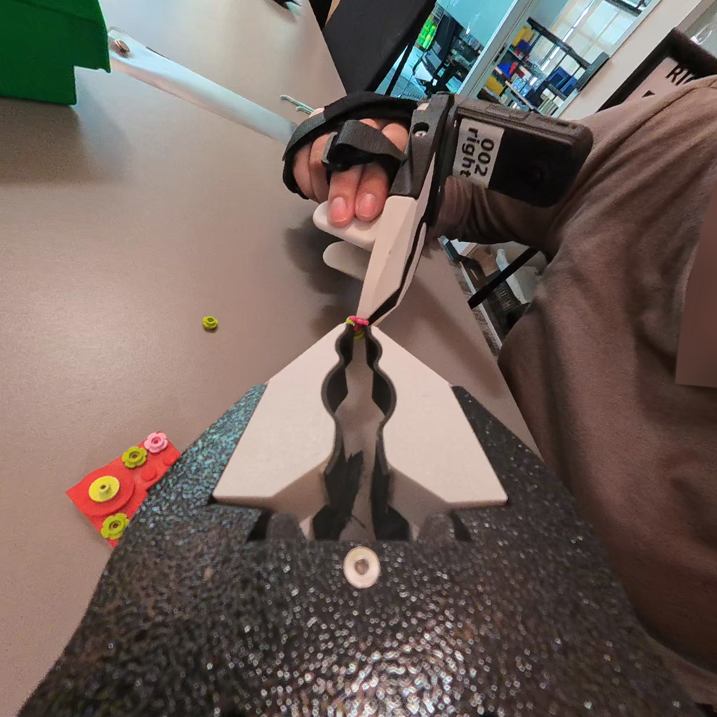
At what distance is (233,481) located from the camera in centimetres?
6.7

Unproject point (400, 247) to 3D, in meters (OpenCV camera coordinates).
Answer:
(0.021, -0.055, 0.150)

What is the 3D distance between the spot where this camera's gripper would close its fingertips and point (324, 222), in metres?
0.065

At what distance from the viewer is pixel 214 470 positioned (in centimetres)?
6.9

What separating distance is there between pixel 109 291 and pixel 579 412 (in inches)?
13.07

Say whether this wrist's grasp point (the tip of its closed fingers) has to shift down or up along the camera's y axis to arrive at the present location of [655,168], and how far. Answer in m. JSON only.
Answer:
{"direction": "up", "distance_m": 0.140}

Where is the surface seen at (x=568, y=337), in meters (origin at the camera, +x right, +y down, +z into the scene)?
(0.191, -0.019, 0.273)

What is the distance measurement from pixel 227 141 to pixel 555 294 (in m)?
0.344

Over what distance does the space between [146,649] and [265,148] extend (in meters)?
0.360

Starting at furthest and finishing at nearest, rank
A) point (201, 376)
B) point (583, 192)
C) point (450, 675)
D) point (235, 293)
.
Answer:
point (583, 192), point (235, 293), point (201, 376), point (450, 675)

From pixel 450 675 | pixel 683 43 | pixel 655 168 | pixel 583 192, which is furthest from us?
pixel 683 43

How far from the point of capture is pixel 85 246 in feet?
0.522

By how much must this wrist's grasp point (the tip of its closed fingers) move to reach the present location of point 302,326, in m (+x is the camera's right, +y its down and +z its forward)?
(-0.038, -0.006, 0.051)

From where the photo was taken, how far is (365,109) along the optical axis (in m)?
0.178

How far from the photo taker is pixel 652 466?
21.3cm

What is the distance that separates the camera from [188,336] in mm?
162

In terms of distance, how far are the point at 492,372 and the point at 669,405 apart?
4.73 inches

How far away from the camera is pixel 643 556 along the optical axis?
0.675 feet

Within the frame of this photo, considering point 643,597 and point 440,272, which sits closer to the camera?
point 643,597

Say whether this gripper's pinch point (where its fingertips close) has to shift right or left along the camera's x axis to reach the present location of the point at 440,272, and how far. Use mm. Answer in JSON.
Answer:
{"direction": "right", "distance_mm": 92}

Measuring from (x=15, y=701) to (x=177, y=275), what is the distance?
6.79 inches

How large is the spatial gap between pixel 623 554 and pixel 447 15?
4969 mm

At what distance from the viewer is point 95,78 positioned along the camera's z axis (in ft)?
0.751

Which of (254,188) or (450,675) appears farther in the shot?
(254,188)

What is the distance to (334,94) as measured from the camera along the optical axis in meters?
0.566

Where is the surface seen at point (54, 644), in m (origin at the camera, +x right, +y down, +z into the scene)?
(-0.093, 0.087, 0.091)
